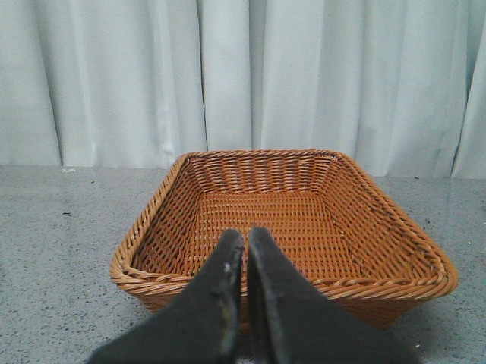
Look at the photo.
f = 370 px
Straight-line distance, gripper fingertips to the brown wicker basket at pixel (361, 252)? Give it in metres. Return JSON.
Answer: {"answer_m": 0.278}
